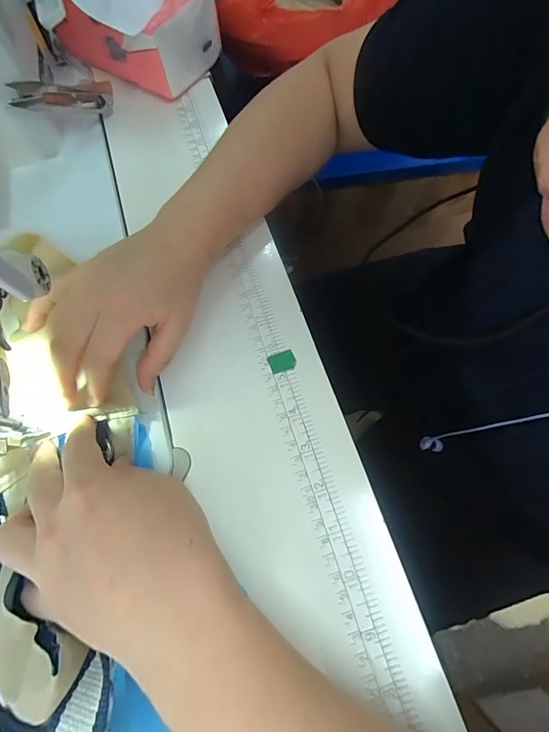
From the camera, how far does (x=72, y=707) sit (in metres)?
0.18

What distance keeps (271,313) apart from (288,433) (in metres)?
0.09

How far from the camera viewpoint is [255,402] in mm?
257

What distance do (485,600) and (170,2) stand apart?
0.65 metres

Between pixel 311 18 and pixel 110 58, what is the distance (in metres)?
0.21

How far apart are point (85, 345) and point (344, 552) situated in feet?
0.67

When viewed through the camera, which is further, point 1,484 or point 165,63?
point 165,63

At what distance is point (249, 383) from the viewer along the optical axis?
260 mm

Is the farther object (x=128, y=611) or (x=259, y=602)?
(x=259, y=602)

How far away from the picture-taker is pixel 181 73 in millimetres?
323

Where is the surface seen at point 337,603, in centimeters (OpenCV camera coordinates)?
(3.7, 13.7, 22.4)

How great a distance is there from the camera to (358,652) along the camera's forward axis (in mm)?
218

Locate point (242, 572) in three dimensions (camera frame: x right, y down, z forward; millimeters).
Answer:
(-20, 122, 225)

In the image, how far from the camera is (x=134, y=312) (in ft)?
0.71

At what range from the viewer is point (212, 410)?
0.25 m

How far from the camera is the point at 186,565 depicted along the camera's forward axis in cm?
16.2

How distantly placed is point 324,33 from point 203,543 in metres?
0.50

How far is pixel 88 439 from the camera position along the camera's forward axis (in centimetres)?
20.8

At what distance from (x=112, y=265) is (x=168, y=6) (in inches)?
9.64

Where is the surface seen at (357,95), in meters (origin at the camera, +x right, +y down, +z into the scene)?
(0.066, -0.214, 0.265)

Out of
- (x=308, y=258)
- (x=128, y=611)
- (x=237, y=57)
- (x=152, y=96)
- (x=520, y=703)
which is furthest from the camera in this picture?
(x=520, y=703)

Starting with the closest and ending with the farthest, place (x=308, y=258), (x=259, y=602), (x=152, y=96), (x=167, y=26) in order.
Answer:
(x=259, y=602) < (x=167, y=26) < (x=152, y=96) < (x=308, y=258)

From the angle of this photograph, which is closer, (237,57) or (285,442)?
(285,442)
